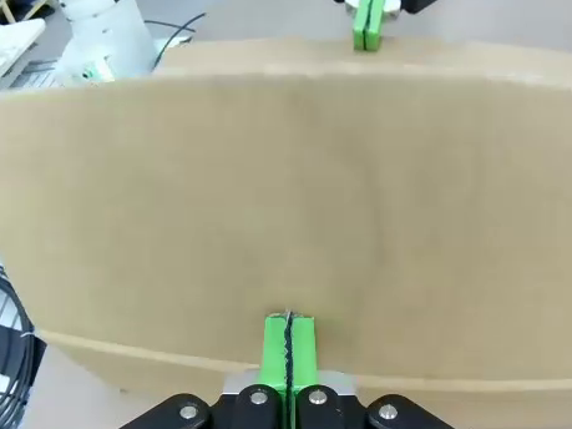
Is the point at 396,361 further away from the camera than the point at 305,0? (Y/N) N
Is the point at 500,66 further away from the camera than the point at 479,369? (Y/N) Y
Check whether the distance from the camera to the point at 389,338 is below 300 mm. (Y/N) Y
Estimate depth: the point at 441,248. I need it in millimeters. 125 mm
